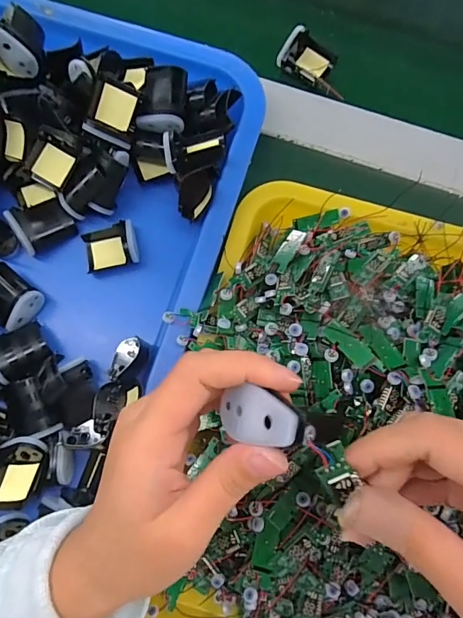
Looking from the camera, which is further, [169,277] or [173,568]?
[169,277]

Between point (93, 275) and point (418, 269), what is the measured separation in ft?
0.79

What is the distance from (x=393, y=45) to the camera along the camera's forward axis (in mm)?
411

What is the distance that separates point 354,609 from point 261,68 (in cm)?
41.9

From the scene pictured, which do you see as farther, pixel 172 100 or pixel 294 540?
pixel 172 100

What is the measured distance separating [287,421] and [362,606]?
0.18 m

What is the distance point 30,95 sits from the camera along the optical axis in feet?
1.11

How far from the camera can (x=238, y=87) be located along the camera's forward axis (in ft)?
1.08

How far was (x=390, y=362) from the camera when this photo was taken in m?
0.25

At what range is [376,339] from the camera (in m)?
0.26

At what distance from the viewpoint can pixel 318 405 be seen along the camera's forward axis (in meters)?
0.25

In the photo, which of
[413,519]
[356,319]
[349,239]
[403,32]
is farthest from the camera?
[403,32]

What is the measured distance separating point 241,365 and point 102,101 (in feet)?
0.86

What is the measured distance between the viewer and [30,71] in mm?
336

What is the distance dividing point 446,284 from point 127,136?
0.849 ft

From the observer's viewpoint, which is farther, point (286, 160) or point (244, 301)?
point (286, 160)

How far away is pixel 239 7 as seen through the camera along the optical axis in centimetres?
41.6

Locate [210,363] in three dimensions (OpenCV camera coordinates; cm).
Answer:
(-0.8, 2.0, 15.4)

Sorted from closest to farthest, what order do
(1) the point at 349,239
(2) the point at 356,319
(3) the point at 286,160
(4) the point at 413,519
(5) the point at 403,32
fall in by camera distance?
(4) the point at 413,519 → (2) the point at 356,319 → (1) the point at 349,239 → (3) the point at 286,160 → (5) the point at 403,32

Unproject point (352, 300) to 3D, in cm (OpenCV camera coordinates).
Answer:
(7.9, -0.5, 27.8)

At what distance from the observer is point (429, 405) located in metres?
0.23

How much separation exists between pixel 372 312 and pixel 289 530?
144 mm

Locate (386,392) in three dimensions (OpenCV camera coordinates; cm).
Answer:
(9.1, 4.9, 24.8)
